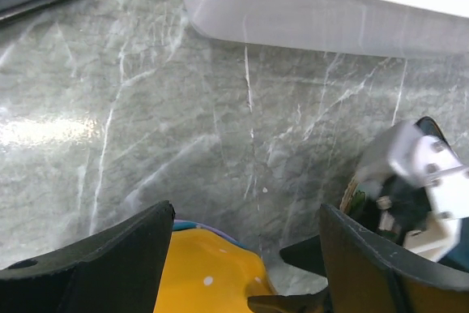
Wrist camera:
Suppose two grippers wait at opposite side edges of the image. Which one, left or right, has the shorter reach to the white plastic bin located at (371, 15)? Right.
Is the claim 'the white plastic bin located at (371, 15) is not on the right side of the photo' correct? No.
